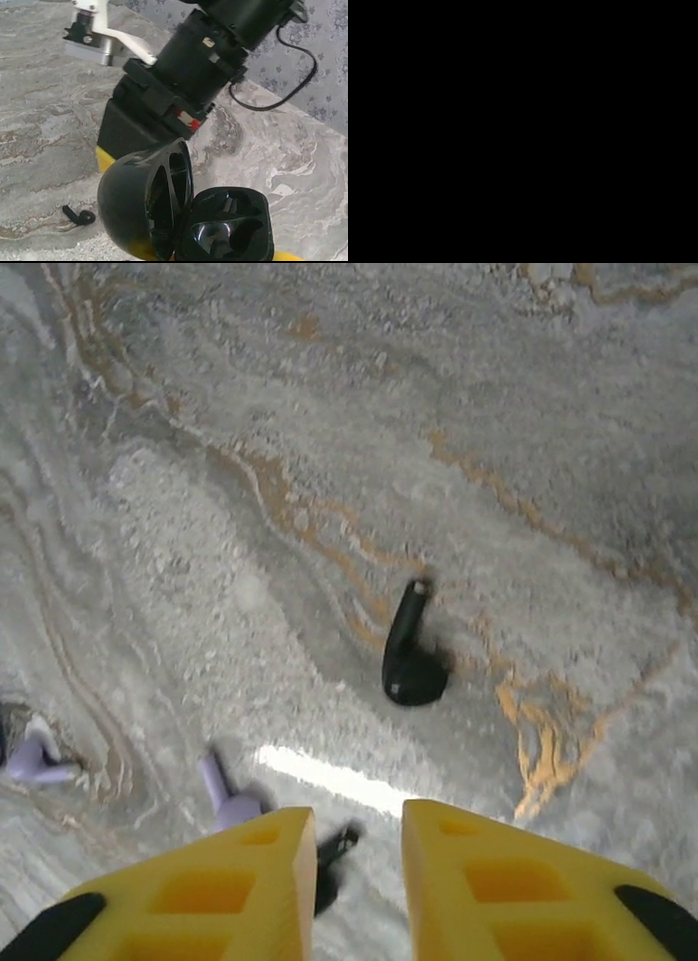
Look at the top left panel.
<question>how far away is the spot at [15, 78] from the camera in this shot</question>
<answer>approximately 0.469 metres</answer>
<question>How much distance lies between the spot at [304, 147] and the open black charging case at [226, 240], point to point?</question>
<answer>approximately 0.513 metres</answer>
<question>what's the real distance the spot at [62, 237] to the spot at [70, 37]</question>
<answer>approximately 0.175 metres</answer>
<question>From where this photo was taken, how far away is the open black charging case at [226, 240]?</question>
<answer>approximately 0.077 metres</answer>
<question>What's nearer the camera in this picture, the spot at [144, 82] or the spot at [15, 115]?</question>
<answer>the spot at [144, 82]</answer>
